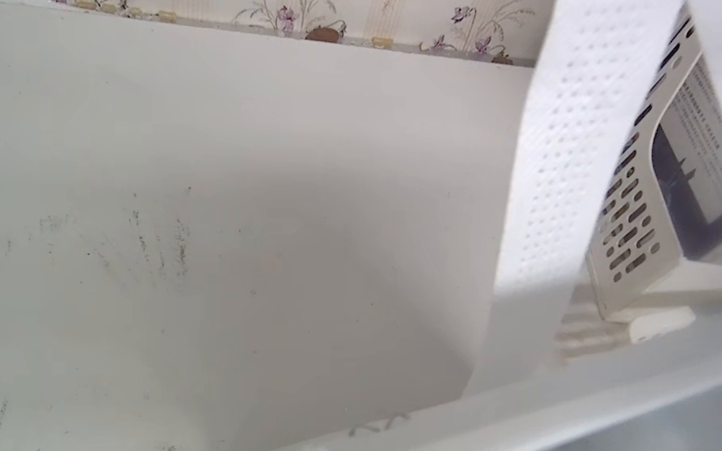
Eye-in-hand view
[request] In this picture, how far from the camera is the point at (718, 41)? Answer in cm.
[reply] Estimated at 11 centimetres.
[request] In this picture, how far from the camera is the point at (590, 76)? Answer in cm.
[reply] Estimated at 10 centimetres.
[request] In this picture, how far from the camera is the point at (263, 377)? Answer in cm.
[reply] Estimated at 37 centimetres.
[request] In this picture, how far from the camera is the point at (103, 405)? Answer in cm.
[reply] Estimated at 33 centimetres.
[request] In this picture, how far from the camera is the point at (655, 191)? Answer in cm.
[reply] Estimated at 46 centimetres.
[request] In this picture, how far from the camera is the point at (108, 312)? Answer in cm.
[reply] Estimated at 36 centimetres.
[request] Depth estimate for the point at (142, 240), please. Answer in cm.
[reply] About 40 centimetres.
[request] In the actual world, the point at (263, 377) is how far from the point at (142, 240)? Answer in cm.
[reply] Estimated: 14 centimetres.
